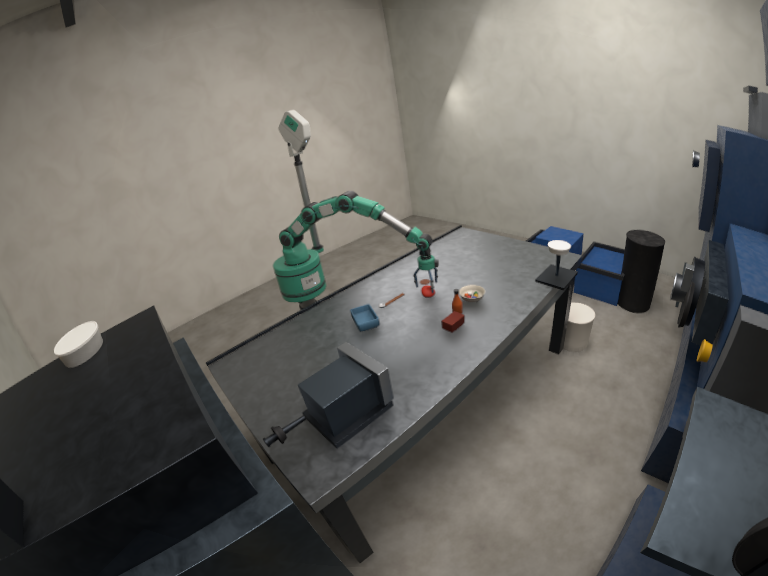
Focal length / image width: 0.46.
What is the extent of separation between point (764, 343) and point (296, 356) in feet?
7.242

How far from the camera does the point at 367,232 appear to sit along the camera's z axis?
18.600ft

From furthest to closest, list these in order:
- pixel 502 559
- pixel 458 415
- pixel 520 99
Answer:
pixel 520 99, pixel 458 415, pixel 502 559

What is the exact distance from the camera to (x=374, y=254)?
16.191 ft

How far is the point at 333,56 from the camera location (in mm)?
4288

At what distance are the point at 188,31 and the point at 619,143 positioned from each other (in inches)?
200.28

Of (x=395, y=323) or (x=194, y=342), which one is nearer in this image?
(x=395, y=323)

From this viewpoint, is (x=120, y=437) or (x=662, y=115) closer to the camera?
(x=120, y=437)

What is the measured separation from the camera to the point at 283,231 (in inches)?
90.43

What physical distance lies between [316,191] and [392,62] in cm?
253.1

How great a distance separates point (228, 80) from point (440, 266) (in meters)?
3.416

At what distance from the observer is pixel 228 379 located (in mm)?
1676

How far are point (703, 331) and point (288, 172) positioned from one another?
4.650 meters

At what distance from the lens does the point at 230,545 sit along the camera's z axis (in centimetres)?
53.0

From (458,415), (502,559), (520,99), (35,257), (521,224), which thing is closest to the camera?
(502,559)

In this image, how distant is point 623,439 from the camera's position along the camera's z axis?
1.807m

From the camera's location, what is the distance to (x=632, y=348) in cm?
249.0

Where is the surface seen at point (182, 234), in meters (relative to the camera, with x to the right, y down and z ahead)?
(-2.381, -0.632, 3.713)

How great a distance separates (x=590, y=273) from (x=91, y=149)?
5.347 m

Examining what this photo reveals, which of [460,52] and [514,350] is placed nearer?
[514,350]

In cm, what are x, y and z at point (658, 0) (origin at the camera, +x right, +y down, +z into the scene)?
(278.2, -291.4, 196.6)

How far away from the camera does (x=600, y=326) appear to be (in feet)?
9.274

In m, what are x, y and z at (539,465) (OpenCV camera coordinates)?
(0.943, 1.076, 1.832)
